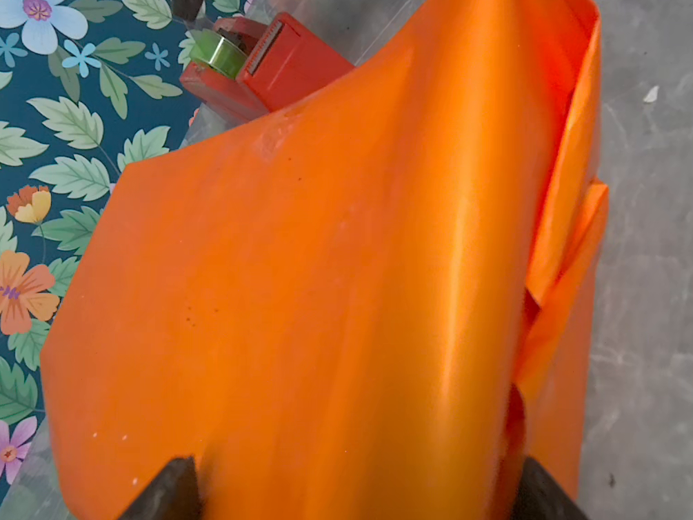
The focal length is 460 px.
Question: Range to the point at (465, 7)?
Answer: 8.9 cm or so.

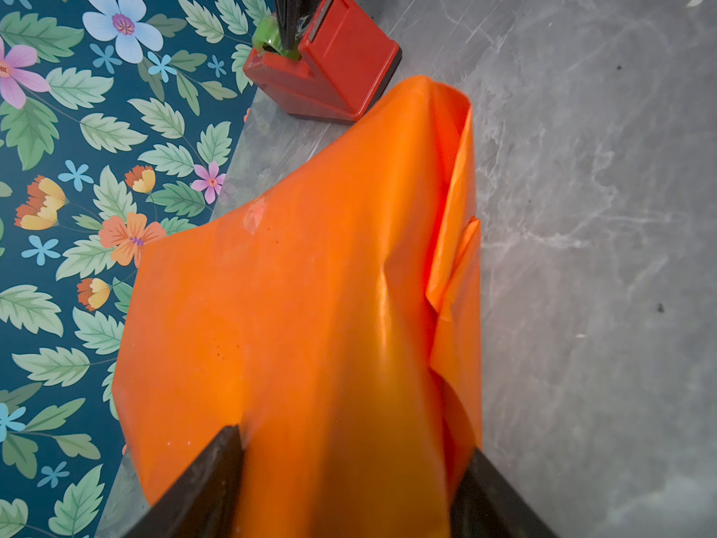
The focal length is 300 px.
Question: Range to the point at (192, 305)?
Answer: 14.8 cm or so.

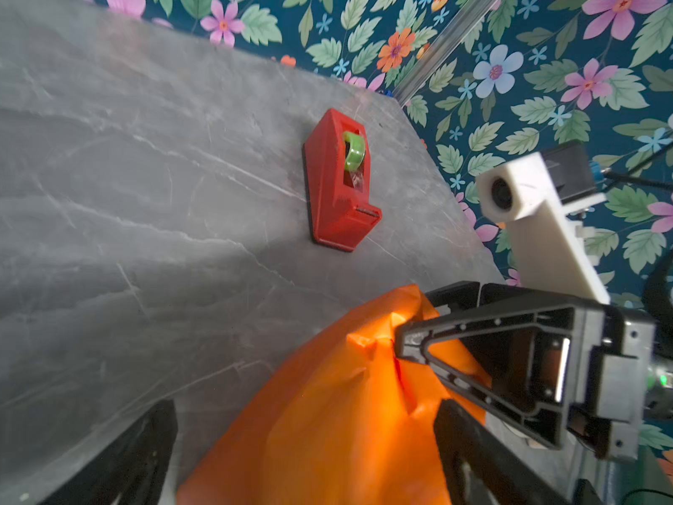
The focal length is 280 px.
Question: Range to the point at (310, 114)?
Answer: 44.7 cm or so.

